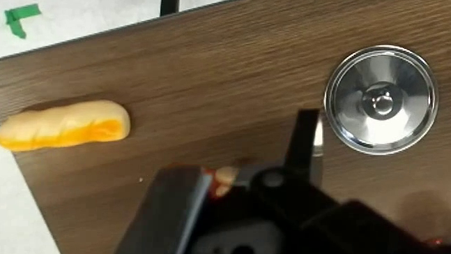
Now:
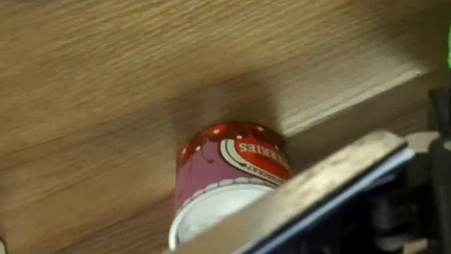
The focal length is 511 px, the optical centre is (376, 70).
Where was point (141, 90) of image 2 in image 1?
[402, 209]
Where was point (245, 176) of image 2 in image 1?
out of view
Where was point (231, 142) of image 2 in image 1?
hidden
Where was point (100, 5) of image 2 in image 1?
[398, 161]
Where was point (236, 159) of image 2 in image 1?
out of view
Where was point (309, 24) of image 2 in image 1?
out of view
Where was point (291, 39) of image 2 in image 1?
out of view
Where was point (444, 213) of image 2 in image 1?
on the gripper
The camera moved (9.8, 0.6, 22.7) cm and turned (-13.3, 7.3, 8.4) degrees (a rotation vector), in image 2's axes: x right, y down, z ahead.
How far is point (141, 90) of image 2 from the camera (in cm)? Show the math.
In image 1: (402, 209)
Lens distortion: small
Corrected for the turn = (402, 209) rotated by (13.3, -7.3, -8.4) degrees = (348, 87)
Shift in x = 348 − 141 = 207 px
Pixels from centre = 348 − 376 = -28 px
Depth = (focal length × move right − pixels from centre × move ahead) / shift = (511 × 9.8 − (-28) × 22.7) / 207 = (5007.8 − (-635.6)) / 207 = 5643.4 / 207 = 27.3 cm
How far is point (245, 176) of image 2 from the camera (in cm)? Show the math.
In image 1: out of view, so can't triangulate
Depth ≈ 25.3 cm
